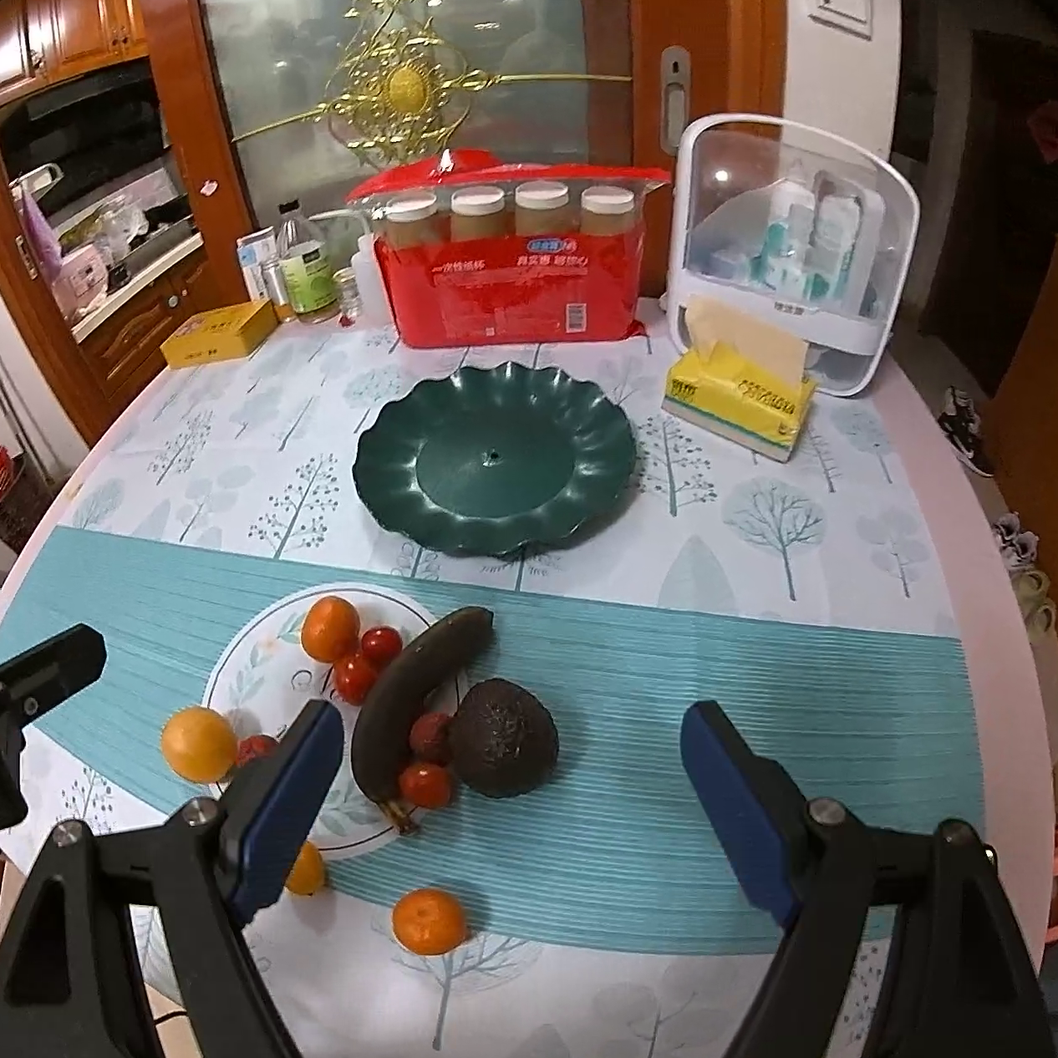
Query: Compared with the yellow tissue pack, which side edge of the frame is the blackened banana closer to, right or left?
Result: left
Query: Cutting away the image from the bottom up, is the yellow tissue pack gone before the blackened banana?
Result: no
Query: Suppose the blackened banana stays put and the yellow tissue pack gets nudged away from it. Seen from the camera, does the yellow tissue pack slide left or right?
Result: right
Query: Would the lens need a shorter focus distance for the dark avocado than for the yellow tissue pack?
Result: yes
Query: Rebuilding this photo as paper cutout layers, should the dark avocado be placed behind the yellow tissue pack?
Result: no
